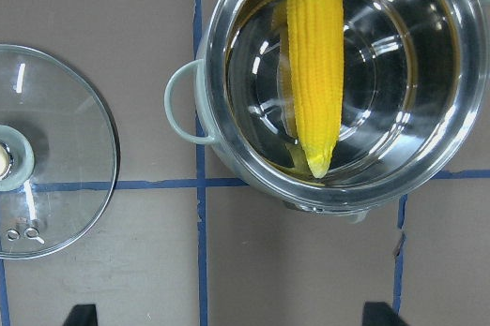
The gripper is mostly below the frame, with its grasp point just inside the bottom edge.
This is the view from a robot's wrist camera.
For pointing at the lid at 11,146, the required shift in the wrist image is up.
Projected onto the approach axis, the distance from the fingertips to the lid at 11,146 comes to 0.29 metres.
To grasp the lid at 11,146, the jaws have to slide left.
